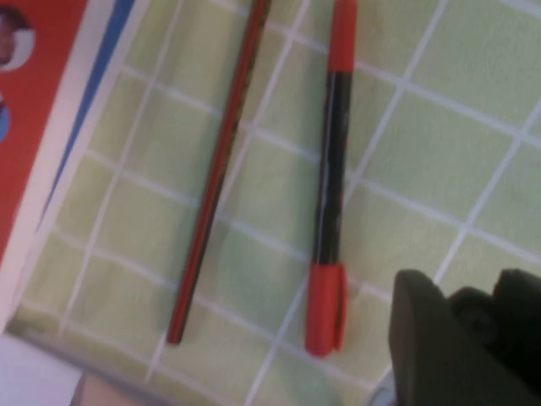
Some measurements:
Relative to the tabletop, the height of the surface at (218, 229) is 0 millimetres.
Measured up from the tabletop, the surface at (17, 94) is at 28 millimetres.
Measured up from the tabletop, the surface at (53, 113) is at 25 millimetres.
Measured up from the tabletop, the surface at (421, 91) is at 0 millimetres.
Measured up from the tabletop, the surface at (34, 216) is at 19 millimetres.
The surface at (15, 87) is 28 millimetres above the tabletop.
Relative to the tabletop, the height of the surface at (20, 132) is 27 millimetres.
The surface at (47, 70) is 27 millimetres above the tabletop.
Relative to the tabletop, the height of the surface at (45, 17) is 28 millimetres.
